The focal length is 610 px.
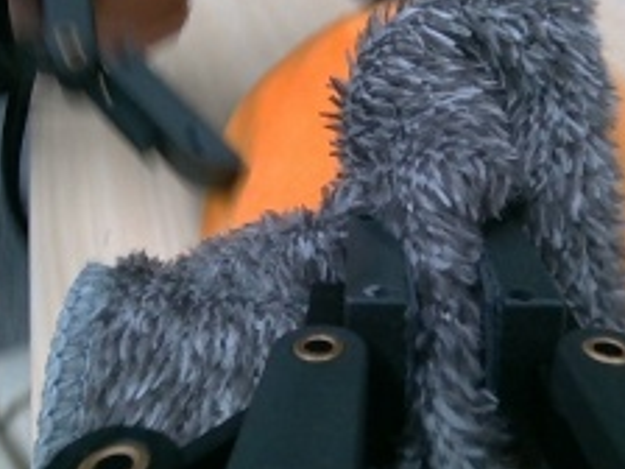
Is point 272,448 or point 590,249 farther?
point 590,249

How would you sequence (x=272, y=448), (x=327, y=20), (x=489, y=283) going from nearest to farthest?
1. (x=272, y=448)
2. (x=489, y=283)
3. (x=327, y=20)

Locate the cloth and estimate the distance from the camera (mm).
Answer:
(475, 124), 86 mm

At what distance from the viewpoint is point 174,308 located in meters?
0.09

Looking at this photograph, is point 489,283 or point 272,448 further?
point 489,283

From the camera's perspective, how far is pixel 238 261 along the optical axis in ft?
0.32

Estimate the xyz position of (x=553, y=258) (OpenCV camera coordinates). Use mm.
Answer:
(37, 4, 89)

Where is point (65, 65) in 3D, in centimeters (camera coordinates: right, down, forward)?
(-5.8, -4.0, 14.7)

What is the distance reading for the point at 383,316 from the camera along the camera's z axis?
0.07 metres

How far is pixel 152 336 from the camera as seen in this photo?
90 millimetres

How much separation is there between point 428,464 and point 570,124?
52 millimetres

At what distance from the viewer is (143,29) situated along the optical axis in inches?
8.49

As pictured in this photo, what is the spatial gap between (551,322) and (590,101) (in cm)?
3.6

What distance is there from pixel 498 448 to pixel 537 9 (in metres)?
0.06

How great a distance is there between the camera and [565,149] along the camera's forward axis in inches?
3.41

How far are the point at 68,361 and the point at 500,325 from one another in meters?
0.06

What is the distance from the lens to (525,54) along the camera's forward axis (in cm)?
8.6

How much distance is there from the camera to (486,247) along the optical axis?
0.08 m

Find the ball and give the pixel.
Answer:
(280,135)
